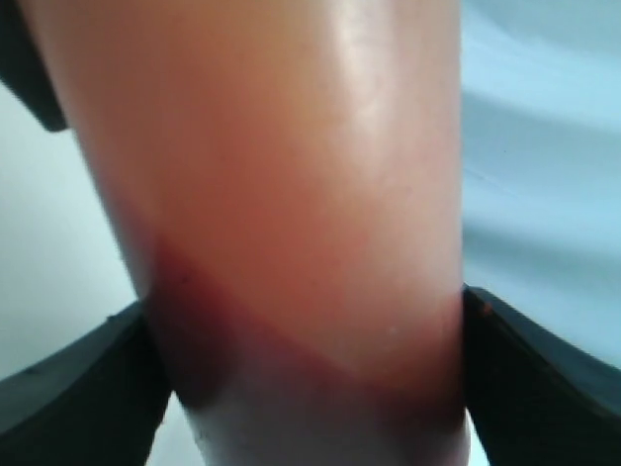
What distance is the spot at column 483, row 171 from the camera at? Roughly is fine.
90 cm
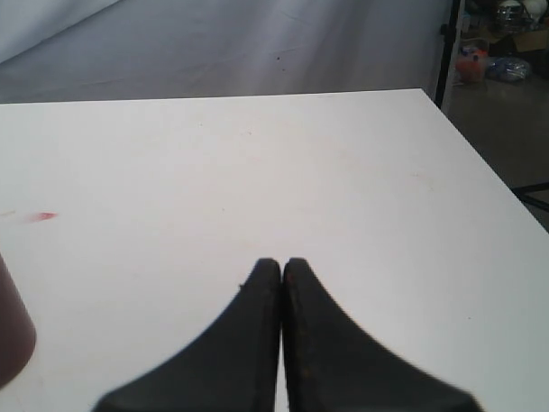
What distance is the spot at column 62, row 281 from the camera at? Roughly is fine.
40 cm
